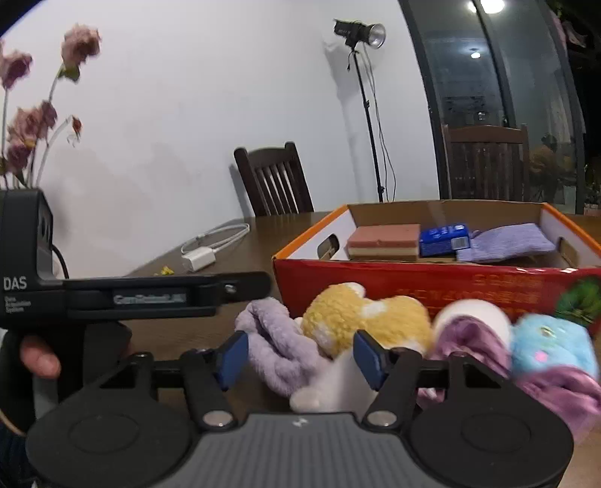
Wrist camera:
[request] From the camera's viewpoint, is the surface at x=434, y=271 closer in than the surface at x=435, y=191? Yes or no?
[reply] yes
[request] From the camera's viewpoint, is the surface at x=466, y=122 closer in than the surface at x=170, y=142? Yes or no?
[reply] no
[request] From the camera's viewpoint, is the surface at x=307, y=444 closer in than the surface at x=195, y=90? Yes or no?
[reply] yes
[request] How far away does the surface at x=354, y=169 sit from the point where this was shot in metres?
[reply] 1.901 m
